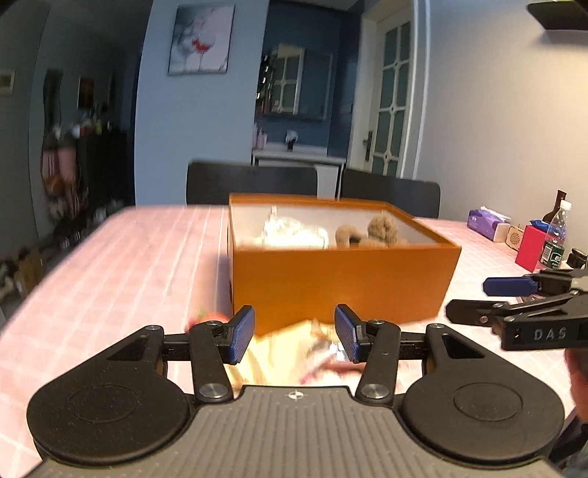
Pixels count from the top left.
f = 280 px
Operator: Does the photo show a red box?
Robot: yes
